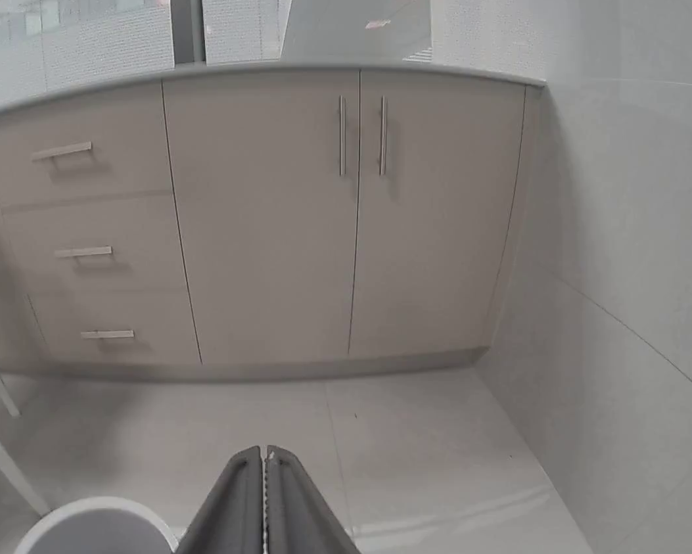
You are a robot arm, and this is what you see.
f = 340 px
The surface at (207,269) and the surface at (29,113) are 52.3 centimeters apart.
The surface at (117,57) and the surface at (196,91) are 60.0 centimeters apart.
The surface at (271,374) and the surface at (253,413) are 14.0 centimeters apart.
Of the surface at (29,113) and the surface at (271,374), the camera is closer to the surface at (29,113).
